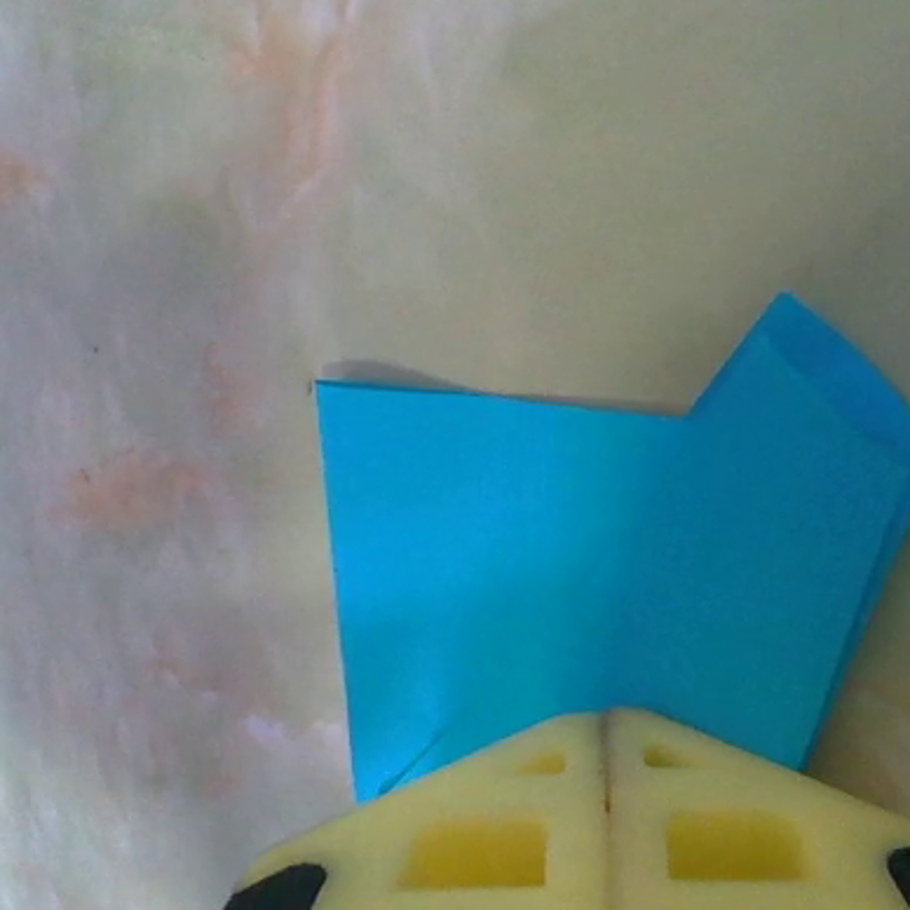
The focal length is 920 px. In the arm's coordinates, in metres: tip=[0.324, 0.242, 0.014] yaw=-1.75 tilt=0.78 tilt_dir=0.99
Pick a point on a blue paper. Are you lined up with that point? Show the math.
Blue paper: pixel (542, 559)
Spot straight below the gripper: (626, 742)
Error right in the picture ≈ -0.009 m
Error up in the picture ≈ 0.019 m
Picture right, in the arm's axes = (cos(yaw), sin(yaw)) = (cos(-1.75), sin(-1.75)) = (-0.178, -0.984)
Picture up, in the arm's axes = (-sin(yaw), cos(yaw)) = (0.984, -0.178)
Move = error right × picture right + error up × picture up = -0.009 × (-0.178, -0.984) + 0.019 × (0.984, -0.178) = (0.020, 0.005) m
Target = tip + move = (0.324, 0.242) + (0.020, 0.005) = (0.344, 0.247) m
Distance to move = √(0.020² + 0.005²) = 0.021 m
Lined up (within 0.02 m)? 0.021 ≥ 0.02, so no
